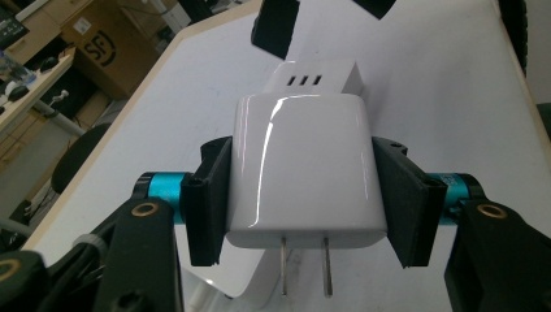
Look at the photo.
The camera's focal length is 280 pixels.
1. What distance is the white charger at (x=302, y=172) from the camera at (m)? Number only.
0.077
2. What is the Euclidean distance between the white charger at (x=302, y=172) and point (x=14, y=85) (m)? Number only.
1.637
3. Tell me how far it is between point (x=143, y=46) and point (x=57, y=211). I need it in m. Number only.
2.339
4. Point (x=147, y=51) from point (x=513, y=183), distance (m)? Number only.
2.694
5. Which is closer to where the photo was taken from, point (x=57, y=211) or point (x=117, y=92)?
point (x=57, y=211)
